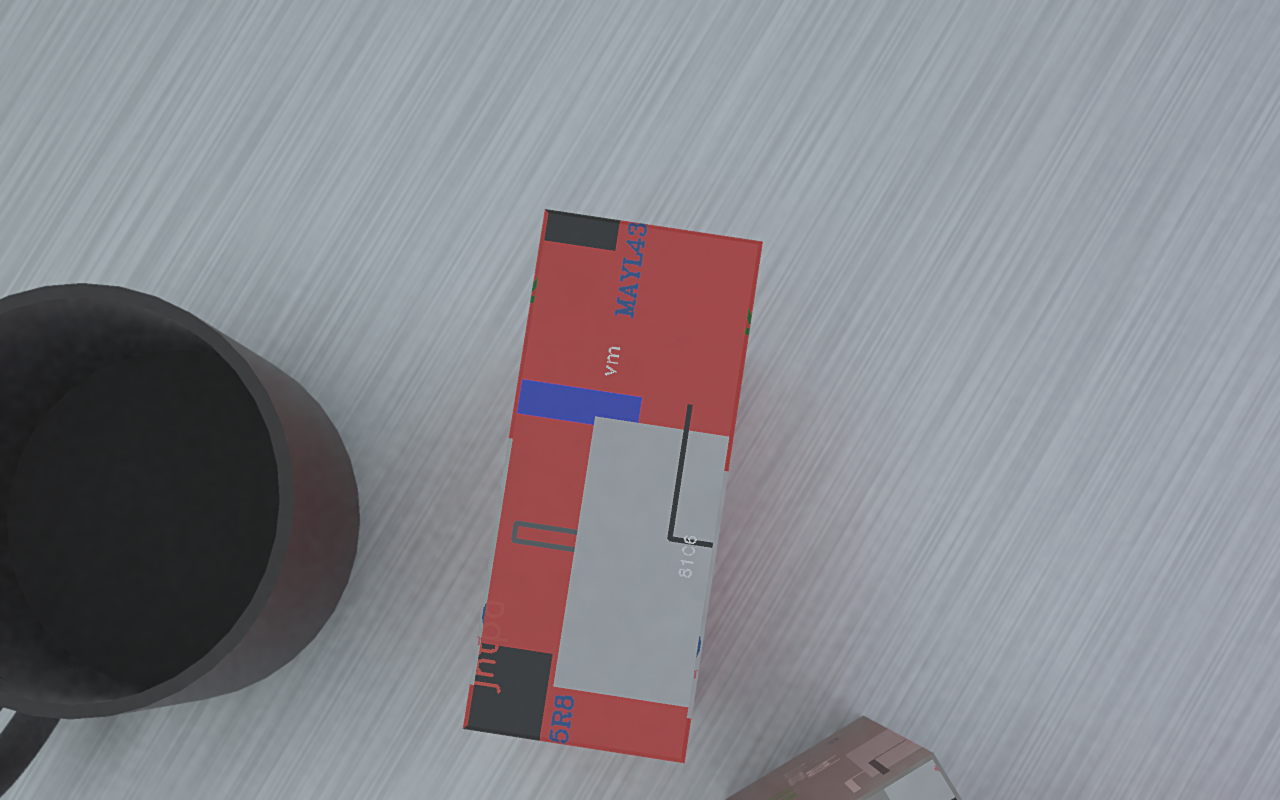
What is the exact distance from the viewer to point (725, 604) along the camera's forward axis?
60.4 cm

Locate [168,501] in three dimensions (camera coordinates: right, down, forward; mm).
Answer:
(-115, 25, 604)

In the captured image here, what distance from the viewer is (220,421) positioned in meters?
0.605

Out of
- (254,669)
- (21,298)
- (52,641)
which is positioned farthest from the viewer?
(52,641)

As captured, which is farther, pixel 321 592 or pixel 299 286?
pixel 299 286

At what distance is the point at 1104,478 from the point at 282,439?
0.698ft

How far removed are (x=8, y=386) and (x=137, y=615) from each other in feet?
0.233

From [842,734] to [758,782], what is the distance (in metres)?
0.024

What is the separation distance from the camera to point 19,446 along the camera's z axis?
1.970 feet

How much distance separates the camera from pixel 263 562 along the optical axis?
602 mm

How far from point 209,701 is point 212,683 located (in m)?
0.078

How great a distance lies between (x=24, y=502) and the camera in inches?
23.79

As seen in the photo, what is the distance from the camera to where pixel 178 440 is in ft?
1.985

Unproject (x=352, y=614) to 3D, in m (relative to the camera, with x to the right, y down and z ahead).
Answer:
(-0.070, 0.053, 0.605)

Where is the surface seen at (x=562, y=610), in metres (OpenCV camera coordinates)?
(-0.013, 0.036, 0.425)

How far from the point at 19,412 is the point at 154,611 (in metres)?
0.059

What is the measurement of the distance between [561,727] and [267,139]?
0.240 metres

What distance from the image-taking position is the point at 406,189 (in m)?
0.614

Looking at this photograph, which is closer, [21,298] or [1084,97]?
[21,298]

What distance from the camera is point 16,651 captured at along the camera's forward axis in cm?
55.8

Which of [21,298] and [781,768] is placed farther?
[781,768]

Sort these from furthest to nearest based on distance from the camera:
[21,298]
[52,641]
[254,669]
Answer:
[52,641] → [254,669] → [21,298]

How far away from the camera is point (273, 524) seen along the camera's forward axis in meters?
0.603
